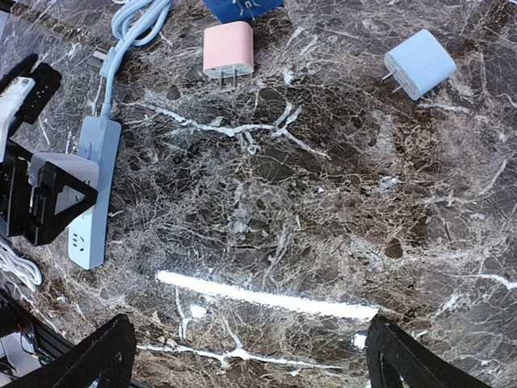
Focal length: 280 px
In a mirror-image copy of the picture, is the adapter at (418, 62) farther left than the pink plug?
yes

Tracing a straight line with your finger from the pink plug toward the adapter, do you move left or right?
right

